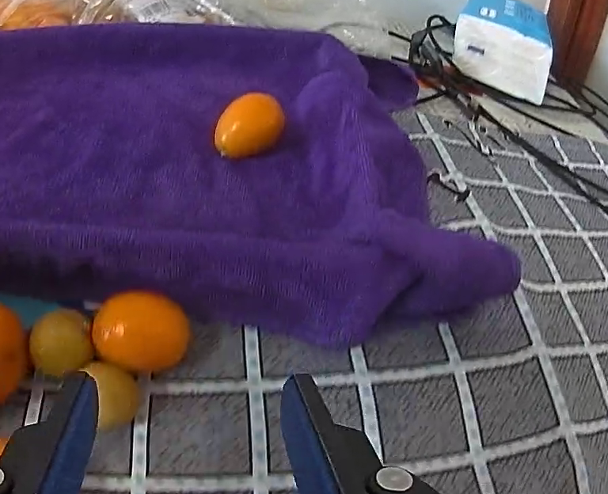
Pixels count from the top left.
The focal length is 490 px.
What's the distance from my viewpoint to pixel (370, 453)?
3.5 in
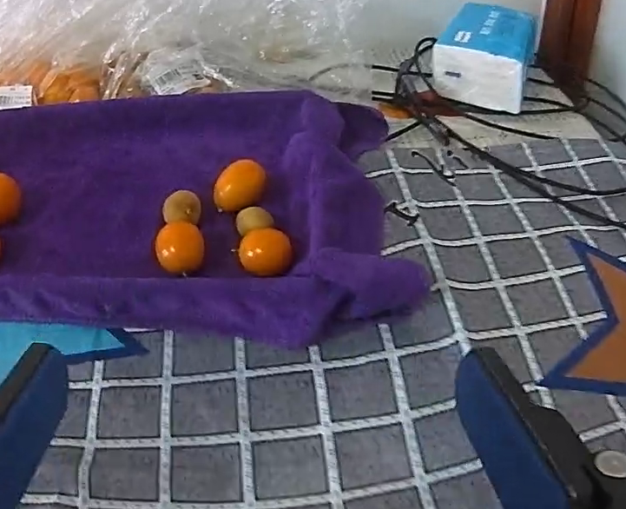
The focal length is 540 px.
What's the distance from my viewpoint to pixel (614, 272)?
13.2 in
